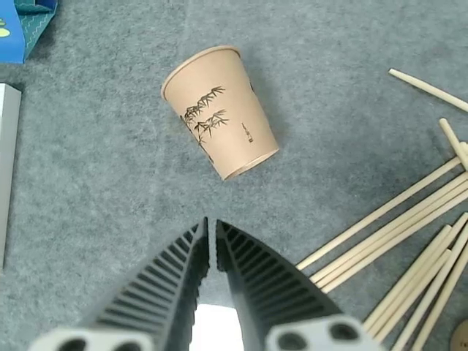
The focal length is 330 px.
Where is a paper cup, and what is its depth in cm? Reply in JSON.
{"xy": [219, 110], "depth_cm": 24.4}
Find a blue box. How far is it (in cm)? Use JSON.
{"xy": [19, 25], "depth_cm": 31.1}
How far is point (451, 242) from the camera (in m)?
0.26
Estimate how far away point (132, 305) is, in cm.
8.6
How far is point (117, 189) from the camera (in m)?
0.31
